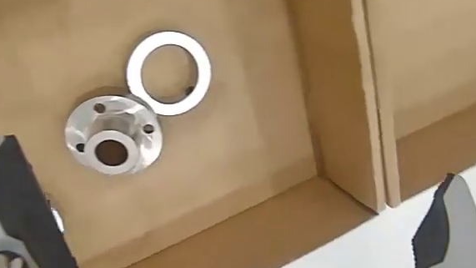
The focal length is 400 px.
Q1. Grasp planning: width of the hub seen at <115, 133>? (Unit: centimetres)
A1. 5.5 cm.

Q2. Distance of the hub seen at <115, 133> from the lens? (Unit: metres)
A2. 0.219 m.

